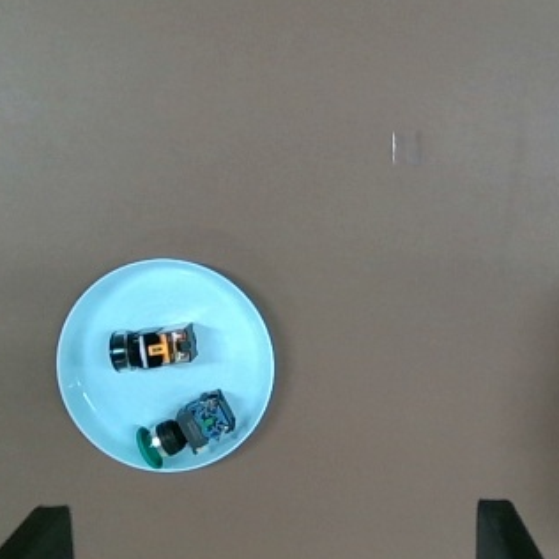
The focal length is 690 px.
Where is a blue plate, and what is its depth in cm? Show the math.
Pixel: (91, 377)
Endpoints: (57, 365), (275, 365)
Span in pixels = 275 − 57 = 218 px
True span ≈ 18.9 cm
Distance = focal length × true span / span in pixels = 690 × 18.9 / 218 = 59.8 cm
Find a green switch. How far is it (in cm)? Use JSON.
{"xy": [188, 427], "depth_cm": 58.7}
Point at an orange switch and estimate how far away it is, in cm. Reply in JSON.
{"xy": [156, 347], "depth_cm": 56.8}
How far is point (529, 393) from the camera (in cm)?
61.3
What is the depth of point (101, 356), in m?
0.602
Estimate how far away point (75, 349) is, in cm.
59.7
